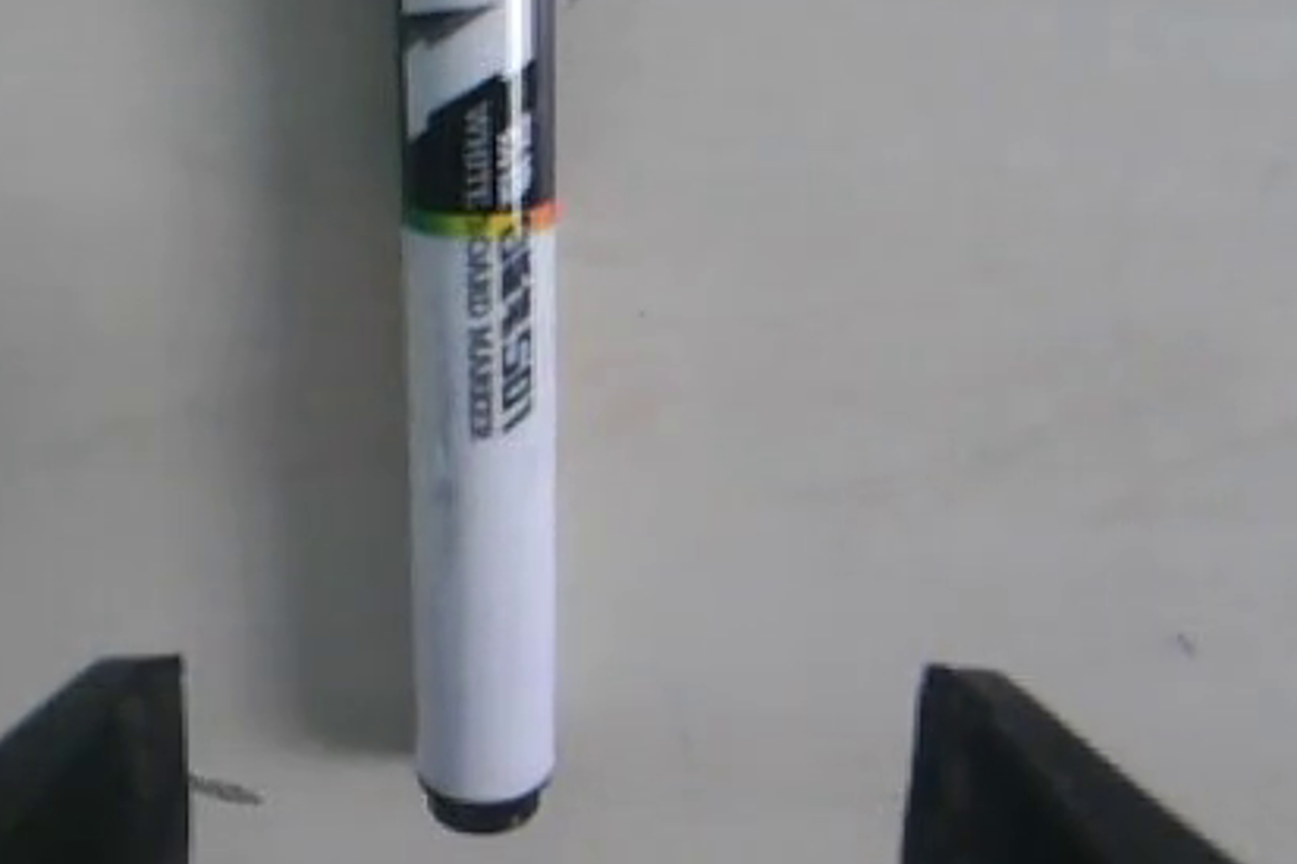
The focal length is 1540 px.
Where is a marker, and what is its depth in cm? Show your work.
Location: (485, 312)
Edge pixels: (403, 260), (554, 256)
Size in the image = √((554 − 403)² + (260 − 256)²) = 151 px
Physical size ≈ 1.4 cm
Depth = focal length × physical size / size in the image = 1540 × 1.4 / 151 = 14.3 cm
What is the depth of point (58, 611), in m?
0.173
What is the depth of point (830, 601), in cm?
17.6
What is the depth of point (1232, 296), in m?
0.165
